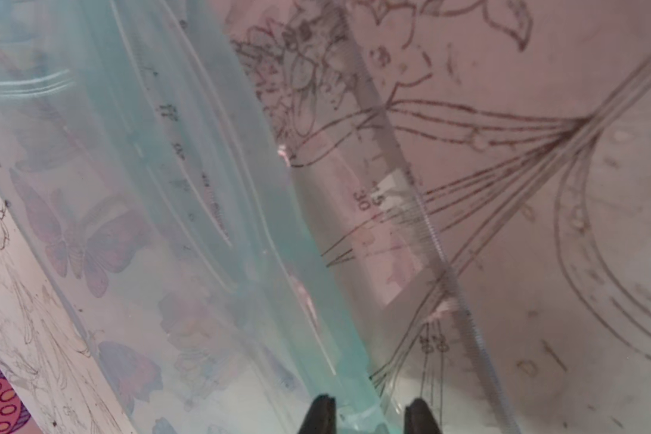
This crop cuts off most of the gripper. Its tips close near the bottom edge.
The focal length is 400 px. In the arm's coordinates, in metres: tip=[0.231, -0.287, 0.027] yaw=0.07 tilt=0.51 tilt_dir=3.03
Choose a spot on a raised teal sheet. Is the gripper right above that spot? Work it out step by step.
Raised teal sheet: pixel (78, 163)
Spot straight below the gripper: (406, 365)
Error right in the picture ≈ -0.148 m
Error up in the picture ≈ 0.031 m
Picture right, in the arm's axes = (cos(yaw), sin(yaw)) = (cos(0.07), sin(0.07)) = (0.998, 0.070)
Picture up, in the arm's axes = (-sin(yaw), cos(yaw)) = (-0.070, 0.998)
Move = error right × picture right + error up × picture up = -0.148 × (0.998, 0.070) + 0.031 × (-0.070, 0.998) = (-0.150, 0.021) m
Goal = tip + move = (0.231, -0.287) + (-0.150, 0.021) = (0.081, -0.266) m
Length of the move = √((-0.150)² + 0.021²) = 0.151 m
Lined up (within 0.02 m)? 0.151 ≥ 0.02, so no
